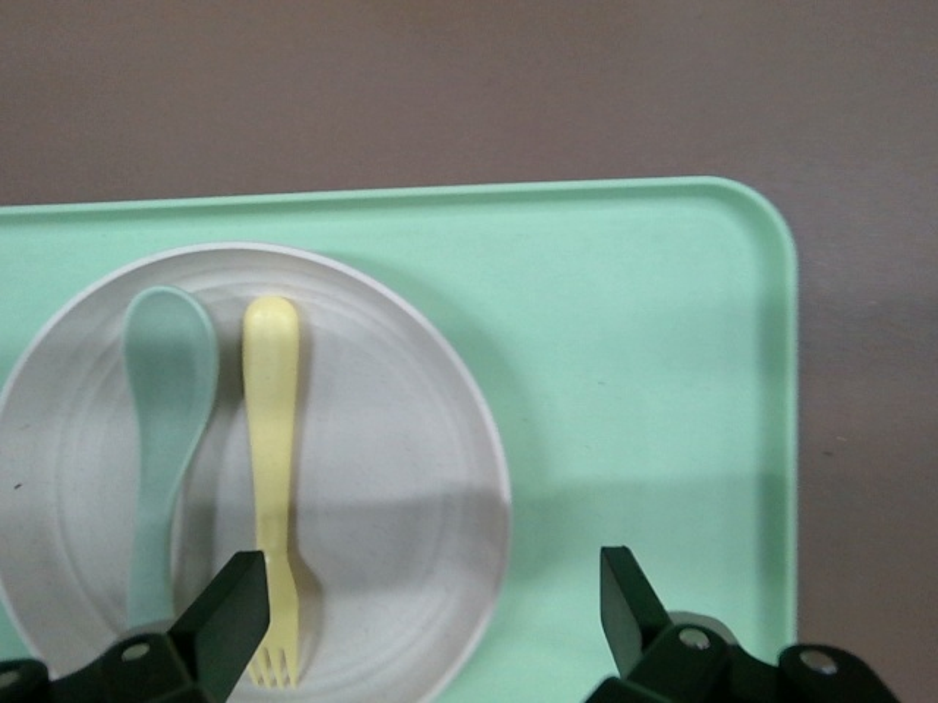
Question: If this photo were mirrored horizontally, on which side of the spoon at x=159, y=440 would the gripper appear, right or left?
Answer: left

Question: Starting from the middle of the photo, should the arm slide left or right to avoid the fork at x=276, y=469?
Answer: right

